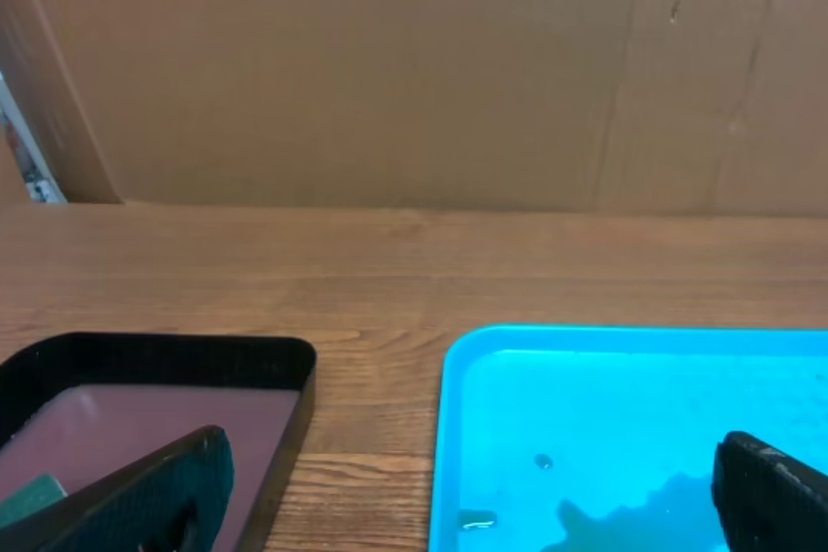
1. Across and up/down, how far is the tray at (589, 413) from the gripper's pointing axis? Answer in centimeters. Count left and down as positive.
-7.6, 15.1
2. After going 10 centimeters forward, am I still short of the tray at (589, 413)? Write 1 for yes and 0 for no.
1
